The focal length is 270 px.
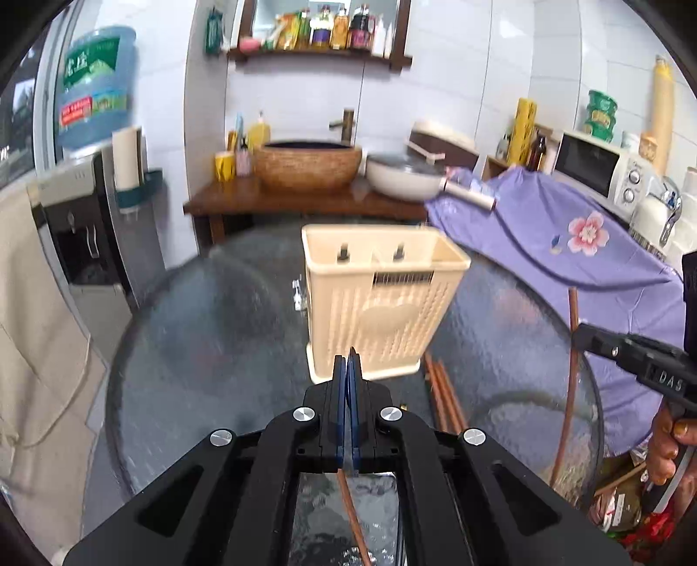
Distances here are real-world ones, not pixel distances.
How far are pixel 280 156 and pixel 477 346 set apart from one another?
70.7 centimetres

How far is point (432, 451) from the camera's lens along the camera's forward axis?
59 mm

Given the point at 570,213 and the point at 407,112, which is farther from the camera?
the point at 407,112

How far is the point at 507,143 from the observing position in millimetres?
998

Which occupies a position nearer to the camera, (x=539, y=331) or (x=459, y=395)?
(x=459, y=395)

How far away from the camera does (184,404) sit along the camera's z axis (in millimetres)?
237

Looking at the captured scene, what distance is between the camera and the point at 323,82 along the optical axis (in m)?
0.868

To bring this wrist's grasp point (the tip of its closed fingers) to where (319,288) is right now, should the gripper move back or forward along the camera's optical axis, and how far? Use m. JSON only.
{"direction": "forward", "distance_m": 0.068}

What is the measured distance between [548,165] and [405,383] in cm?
114.6

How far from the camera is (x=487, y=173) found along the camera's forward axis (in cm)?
115.6

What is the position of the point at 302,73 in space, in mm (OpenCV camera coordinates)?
(-194, -921, 828)

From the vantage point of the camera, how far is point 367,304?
219 millimetres

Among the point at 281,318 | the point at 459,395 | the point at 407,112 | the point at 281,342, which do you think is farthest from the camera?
the point at 407,112

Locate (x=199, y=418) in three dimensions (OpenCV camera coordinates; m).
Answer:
(-0.158, 0.133, 0.229)

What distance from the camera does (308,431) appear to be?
72 mm

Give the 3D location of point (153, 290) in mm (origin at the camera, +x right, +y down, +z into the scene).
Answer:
(-334, -4, 371)

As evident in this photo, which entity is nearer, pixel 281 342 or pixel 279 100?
pixel 281 342

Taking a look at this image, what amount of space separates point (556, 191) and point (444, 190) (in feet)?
1.555

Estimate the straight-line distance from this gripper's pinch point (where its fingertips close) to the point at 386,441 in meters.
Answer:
0.062

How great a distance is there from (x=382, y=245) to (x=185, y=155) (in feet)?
2.564

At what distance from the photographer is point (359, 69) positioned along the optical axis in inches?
33.11

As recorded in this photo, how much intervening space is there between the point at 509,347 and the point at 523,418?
12.8 centimetres

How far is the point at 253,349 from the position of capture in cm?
31.6

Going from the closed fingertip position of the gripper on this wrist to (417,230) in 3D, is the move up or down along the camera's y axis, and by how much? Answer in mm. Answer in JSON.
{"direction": "up", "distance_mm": 98}

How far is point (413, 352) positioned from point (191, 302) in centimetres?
32.9

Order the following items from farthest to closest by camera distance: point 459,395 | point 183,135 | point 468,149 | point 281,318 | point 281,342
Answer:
point 468,149 → point 183,135 → point 281,318 → point 281,342 → point 459,395

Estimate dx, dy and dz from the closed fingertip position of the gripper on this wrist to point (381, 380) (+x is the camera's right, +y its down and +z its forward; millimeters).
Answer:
(39, 67, 168)
